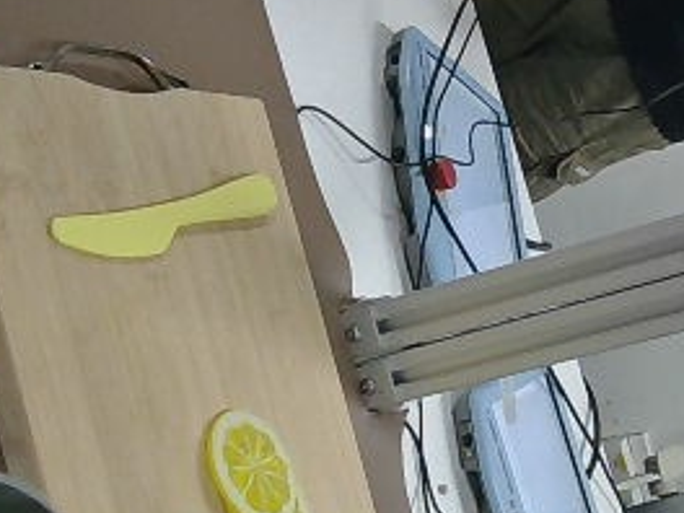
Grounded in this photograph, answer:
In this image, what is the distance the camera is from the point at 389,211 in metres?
1.068

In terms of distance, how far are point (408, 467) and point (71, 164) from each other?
512 mm

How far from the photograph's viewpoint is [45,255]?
1.658 ft

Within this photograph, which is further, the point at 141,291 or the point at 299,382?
the point at 299,382

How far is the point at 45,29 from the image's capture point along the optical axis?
575 mm

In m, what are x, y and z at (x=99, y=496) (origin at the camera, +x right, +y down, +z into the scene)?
(-0.097, 0.097, 0.492)

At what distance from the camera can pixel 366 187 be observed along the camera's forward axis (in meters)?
1.048

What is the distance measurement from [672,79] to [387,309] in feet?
3.376

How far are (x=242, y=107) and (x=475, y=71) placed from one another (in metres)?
0.732

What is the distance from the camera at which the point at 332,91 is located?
104.4 centimetres

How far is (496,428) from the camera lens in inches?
42.10

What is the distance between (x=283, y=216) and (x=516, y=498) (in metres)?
0.491

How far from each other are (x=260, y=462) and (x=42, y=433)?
0.131m

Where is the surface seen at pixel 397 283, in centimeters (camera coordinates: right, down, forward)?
(4.9, 2.4, 104.7)

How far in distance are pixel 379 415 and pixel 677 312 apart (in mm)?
194

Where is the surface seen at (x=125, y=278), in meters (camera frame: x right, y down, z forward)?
(-0.095, 0.010, 0.544)

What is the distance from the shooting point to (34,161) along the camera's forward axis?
0.515 meters

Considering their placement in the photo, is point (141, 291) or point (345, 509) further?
point (345, 509)

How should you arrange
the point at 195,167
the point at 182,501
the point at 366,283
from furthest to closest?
the point at 366,283 → the point at 195,167 → the point at 182,501

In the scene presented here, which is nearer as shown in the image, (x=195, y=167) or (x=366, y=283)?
(x=195, y=167)

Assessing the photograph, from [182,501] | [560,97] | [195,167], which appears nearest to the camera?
[182,501]

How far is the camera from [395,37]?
46.00 inches

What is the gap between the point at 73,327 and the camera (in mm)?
507
